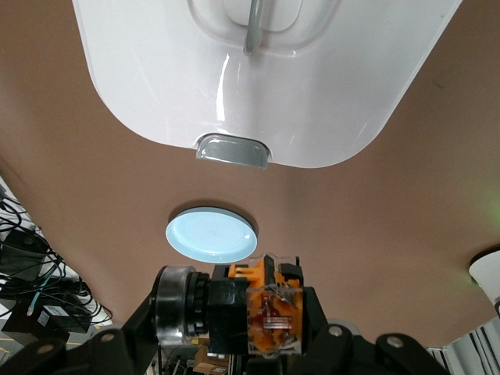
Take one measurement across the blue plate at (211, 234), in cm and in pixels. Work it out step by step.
Actual span ≈ 17.9 cm
Edge pixels: (166, 235), (255, 235)
Span in the image = 255 - 166 = 89 px
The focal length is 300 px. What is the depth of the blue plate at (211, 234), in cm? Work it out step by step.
Distance from the camera = focal length * actual span / span in the image = 300 * 17.9 / 89 = 60.3 cm
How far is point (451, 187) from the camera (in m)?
0.50
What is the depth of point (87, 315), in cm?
93.7
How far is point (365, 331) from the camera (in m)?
0.99
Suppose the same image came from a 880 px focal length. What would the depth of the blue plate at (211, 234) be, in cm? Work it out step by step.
Distance from the camera = focal length * actual span / span in the image = 880 * 17.9 / 89 = 177.0 cm
